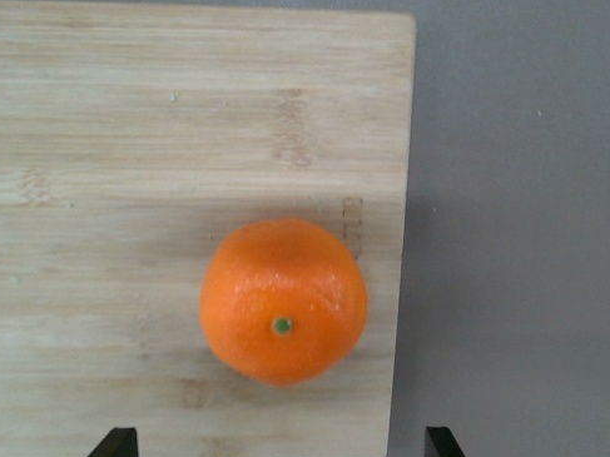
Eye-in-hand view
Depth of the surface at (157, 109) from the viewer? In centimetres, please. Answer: Roughly 22.9 centimetres
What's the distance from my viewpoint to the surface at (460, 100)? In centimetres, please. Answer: Roughly 24.5 centimetres
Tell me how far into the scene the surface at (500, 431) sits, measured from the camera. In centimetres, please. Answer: Roughly 28.6 centimetres
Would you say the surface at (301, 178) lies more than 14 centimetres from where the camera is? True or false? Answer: True
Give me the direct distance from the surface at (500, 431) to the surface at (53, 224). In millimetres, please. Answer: Roughly 277 millimetres
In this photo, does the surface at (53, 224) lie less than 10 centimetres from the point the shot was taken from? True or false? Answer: False
